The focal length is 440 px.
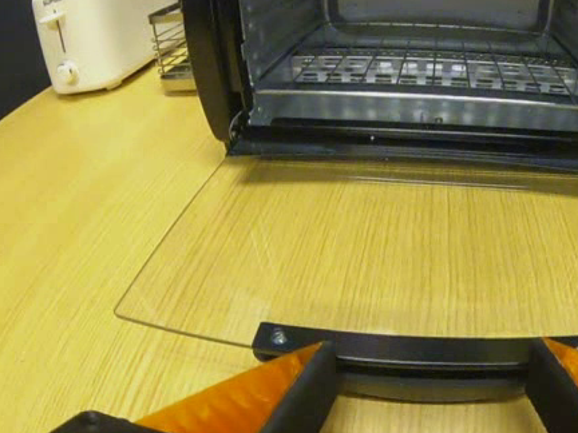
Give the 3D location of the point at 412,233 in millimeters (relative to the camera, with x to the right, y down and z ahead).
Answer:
(67, 11, 226)

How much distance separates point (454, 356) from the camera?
0.137 meters

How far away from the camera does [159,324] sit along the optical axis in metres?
0.208

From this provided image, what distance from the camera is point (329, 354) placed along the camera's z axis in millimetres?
145

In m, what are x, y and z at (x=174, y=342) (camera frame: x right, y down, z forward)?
(-0.060, 0.069, 0.198)

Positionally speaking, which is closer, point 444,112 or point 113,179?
point 444,112

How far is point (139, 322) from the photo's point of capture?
0.693ft

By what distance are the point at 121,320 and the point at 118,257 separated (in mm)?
52

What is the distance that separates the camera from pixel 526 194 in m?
0.231

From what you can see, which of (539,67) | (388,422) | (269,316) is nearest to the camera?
(388,422)

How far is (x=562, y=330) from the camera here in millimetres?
157

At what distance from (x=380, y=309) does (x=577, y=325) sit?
0.303 ft

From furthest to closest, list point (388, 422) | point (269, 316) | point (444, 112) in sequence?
point (444, 112) > point (269, 316) > point (388, 422)

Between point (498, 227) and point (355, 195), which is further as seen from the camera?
point (355, 195)

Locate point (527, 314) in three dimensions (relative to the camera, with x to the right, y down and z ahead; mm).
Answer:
(105, 54, 169)

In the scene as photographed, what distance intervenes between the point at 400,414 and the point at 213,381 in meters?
0.082

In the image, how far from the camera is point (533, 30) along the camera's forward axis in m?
0.336

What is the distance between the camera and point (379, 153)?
0.258 m

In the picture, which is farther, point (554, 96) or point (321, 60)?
point (321, 60)

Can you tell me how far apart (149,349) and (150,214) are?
0.110 m

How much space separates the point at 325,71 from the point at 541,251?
20.6 cm

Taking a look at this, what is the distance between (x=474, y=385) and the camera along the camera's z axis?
13.6 centimetres

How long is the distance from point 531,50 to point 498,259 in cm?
26.8
